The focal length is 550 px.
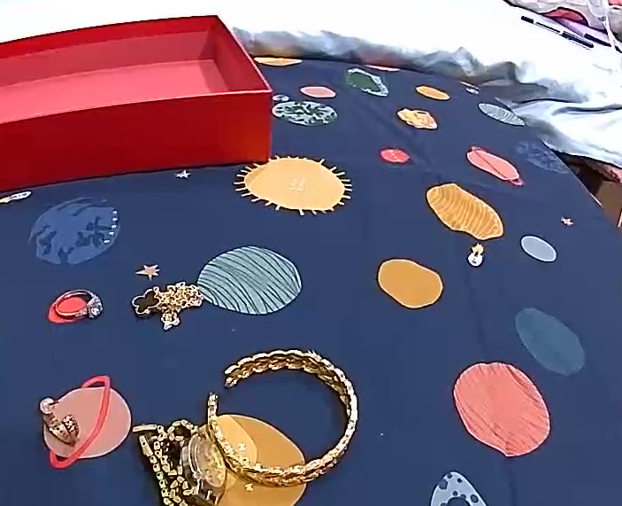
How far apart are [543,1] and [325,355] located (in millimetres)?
1047

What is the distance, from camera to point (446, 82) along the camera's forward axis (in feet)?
1.859

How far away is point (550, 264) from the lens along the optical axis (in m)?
0.313

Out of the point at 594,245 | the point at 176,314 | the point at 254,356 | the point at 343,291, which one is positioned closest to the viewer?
the point at 254,356

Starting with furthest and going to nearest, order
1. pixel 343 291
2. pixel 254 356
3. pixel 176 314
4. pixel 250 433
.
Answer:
1. pixel 343 291
2. pixel 176 314
3. pixel 254 356
4. pixel 250 433

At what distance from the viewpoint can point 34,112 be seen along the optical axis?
41.6 centimetres

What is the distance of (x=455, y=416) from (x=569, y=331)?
98mm

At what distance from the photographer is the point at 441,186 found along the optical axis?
1.193 feet

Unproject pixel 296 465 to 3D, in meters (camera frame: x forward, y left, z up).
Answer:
(0.185, 0.004, -0.075)

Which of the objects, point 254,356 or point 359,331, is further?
point 359,331

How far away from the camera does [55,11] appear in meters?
0.580

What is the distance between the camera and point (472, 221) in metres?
0.335

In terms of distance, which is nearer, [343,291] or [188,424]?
[188,424]

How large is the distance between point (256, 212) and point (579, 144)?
1.603ft

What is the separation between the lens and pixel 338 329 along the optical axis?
245 millimetres

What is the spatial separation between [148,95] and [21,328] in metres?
0.283

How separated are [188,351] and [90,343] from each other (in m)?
0.044

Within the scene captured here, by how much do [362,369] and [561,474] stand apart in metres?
0.097

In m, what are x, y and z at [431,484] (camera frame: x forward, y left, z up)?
(0.186, -0.047, -0.082)

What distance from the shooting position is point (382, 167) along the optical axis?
0.371 m

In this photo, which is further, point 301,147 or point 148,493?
point 301,147

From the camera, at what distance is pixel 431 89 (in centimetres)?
53.5

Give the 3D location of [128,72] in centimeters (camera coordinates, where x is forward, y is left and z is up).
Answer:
(49.5, 16.6, 18.2)
